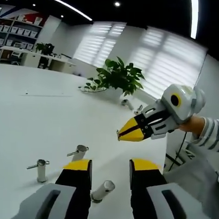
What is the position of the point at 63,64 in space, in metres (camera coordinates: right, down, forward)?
(-1.367, -1.366, 2.849)

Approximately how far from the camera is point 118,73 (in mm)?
840

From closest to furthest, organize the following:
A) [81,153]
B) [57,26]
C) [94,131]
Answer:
1. [81,153]
2. [94,131]
3. [57,26]

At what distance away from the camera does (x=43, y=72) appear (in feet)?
2.523

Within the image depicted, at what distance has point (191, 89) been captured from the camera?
0.555 feet

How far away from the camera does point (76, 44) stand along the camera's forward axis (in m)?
3.802

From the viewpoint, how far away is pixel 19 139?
0.601 ft

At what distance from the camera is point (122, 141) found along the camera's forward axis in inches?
15.92

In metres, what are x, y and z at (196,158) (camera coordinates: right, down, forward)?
(0.292, 0.161, 0.250)

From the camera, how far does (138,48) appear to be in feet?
8.116

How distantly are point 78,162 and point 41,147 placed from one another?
17.6 centimetres

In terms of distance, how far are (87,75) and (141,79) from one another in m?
1.769

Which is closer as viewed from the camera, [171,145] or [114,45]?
[171,145]

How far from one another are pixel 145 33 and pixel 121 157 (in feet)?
10.357

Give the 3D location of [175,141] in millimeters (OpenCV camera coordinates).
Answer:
(1432, 701, 1995)

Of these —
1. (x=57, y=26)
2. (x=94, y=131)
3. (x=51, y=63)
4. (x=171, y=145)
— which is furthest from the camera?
(x=57, y=26)

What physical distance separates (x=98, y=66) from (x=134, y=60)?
117.3 cm

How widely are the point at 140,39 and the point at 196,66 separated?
5.252ft

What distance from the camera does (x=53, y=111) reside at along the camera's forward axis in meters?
0.362

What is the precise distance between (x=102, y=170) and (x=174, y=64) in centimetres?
264.1

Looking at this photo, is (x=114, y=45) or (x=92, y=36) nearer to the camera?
(x=114, y=45)

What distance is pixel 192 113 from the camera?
0.566ft
